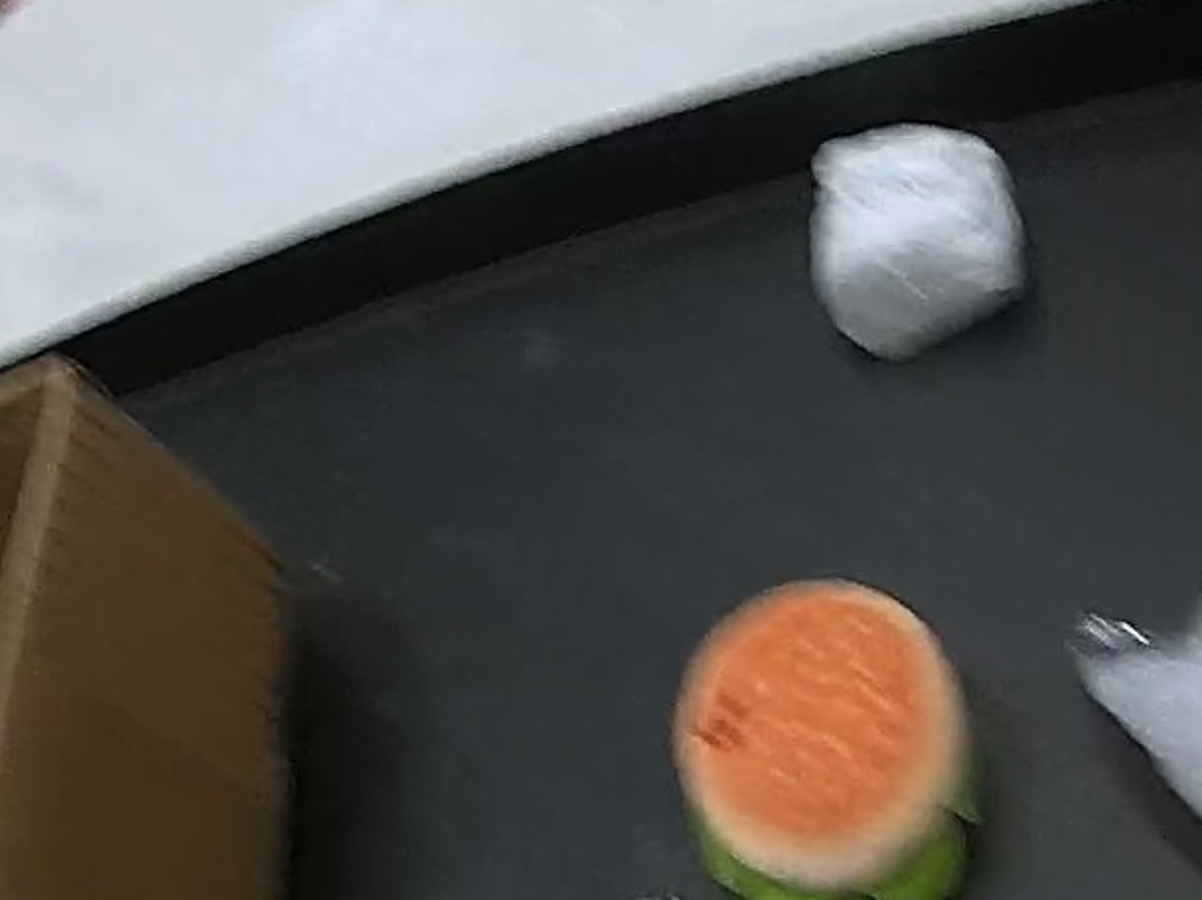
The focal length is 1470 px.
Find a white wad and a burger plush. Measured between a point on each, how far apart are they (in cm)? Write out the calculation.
White wad: at (914, 245), depth: about 30.5 cm
Burger plush: at (826, 749), depth: about 25.2 cm
Offset in the image plane: about 10.8 cm
Depth offset = 30.5 - 25.2 = 5.3 cm
Straight-line distance = sqrt(offset in the image plane^2 + depth offset^2) = sqrt(10.8^2 + 5.3^2) = 12.0 cm
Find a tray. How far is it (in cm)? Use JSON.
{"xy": [539, 462], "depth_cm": 35.0}
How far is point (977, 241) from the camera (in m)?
0.302
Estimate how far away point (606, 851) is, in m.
0.292
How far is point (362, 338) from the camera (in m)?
0.400
